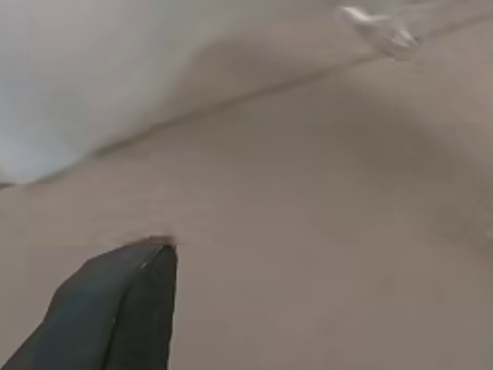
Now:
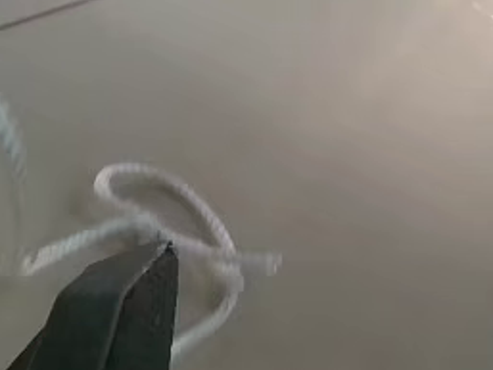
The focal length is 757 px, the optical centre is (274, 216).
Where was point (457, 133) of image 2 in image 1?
out of view
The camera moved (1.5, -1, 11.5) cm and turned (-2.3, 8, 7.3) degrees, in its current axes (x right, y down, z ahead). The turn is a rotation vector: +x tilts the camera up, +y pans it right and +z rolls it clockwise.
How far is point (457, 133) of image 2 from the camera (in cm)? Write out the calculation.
Match in image 1: out of view, so can't triangulate
Depth ≈ 32.3 cm
